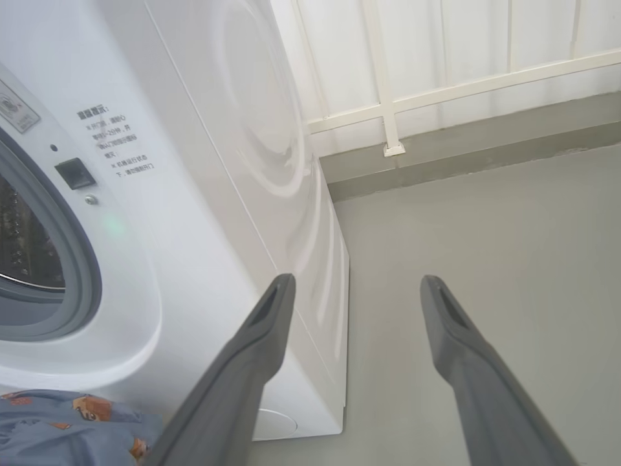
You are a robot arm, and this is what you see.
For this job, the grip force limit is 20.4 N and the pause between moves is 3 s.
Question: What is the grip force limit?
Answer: The grip force limit is 20.4 N.

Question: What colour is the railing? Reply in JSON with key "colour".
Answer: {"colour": "white"}

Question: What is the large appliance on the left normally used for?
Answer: It is normally used for washing clothes.

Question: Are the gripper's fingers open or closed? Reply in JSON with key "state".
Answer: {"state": "open"}

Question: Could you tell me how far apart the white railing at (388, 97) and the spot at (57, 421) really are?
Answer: 91.3 cm

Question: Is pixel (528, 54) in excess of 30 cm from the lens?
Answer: yes

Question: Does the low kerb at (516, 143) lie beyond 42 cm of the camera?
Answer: yes

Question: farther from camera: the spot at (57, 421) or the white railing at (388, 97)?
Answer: the white railing

